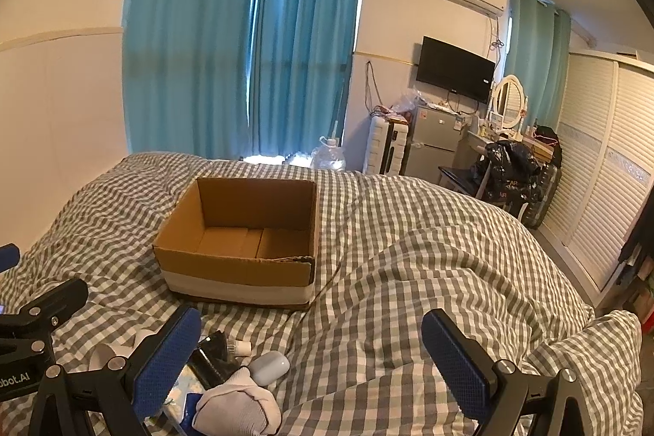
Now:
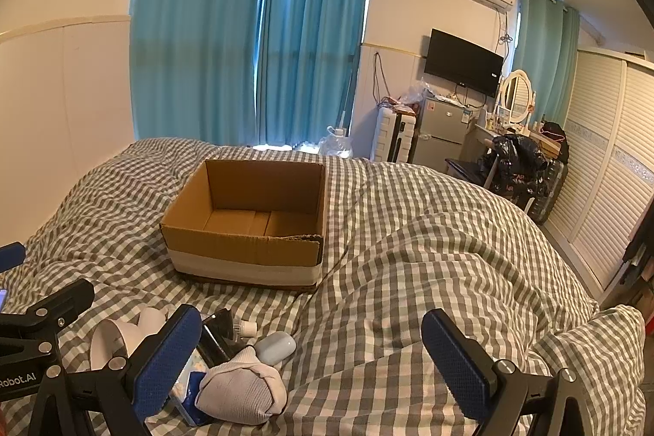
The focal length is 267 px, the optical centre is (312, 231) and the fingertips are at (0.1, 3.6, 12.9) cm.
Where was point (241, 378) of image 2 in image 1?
[236, 401]
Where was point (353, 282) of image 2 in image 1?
[345, 301]
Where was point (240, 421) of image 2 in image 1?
out of view
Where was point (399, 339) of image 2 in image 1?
[391, 360]
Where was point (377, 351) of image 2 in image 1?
[369, 372]
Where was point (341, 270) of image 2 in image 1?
[334, 288]
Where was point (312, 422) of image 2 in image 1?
out of view
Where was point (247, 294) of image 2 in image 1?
[240, 314]
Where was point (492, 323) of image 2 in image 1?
[483, 340]
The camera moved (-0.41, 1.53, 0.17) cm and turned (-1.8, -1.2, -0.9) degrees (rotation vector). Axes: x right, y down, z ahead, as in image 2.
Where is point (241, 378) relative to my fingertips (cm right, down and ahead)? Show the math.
In image 1: (236, 401)
Lens distortion: too large to triangulate
Depth by eye ~ 18.6 cm
Right of the camera ~ -5.7 cm
Down from the camera ~ 11.9 cm
Offset = (right, down, depth) - fingertips = (-5.7, 11.9, 18.6) - (0.1, 3.6, 12.9) = (-5.8, 8.3, 5.7) cm
Between the fingers? no
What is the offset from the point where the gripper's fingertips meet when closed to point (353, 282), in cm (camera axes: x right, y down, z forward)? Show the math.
In image 1: (345, 301)
Lens distortion: small
Without the rotation = (345, 301) rotated by (1.8, 1.2, 0.9) degrees = (349, 293)
Shift in y = 293 - 282 = 11 px
Pixels from centre = 293 - 231 = 62 px
Depth = (focal length * move down - pixels from centre * move ahead) / shift = (267 * 1.53 - 62 * 0.17) / 11 = (408.51 - 10.54) / 11 = 397.97 / 11 = 36.2 cm
Right of the camera ~ 5.6 cm
Down from the camera ~ 7.1 cm
Offset = (right, down, depth) - fingertips = (5.6, 7.1, 36.2) - (0.1, 3.6, 12.9) = (5.5, 3.5, 23.3) cm
Between the fingers? no
